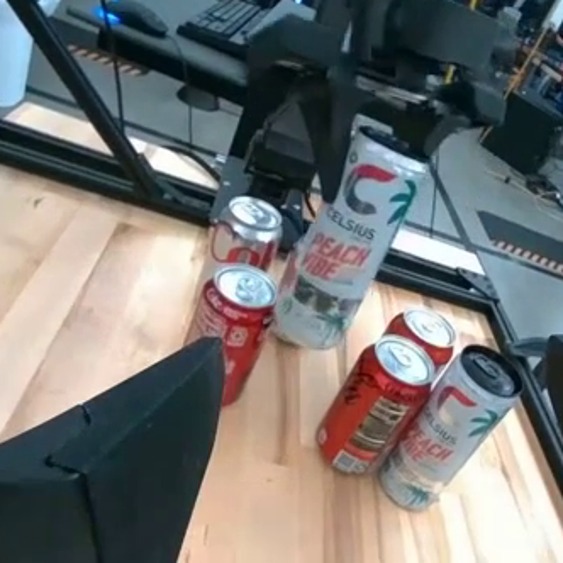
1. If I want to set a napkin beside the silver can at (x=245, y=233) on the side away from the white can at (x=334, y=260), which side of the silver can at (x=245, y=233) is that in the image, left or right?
Left.
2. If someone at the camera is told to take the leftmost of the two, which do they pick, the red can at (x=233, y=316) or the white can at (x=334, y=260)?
The red can.
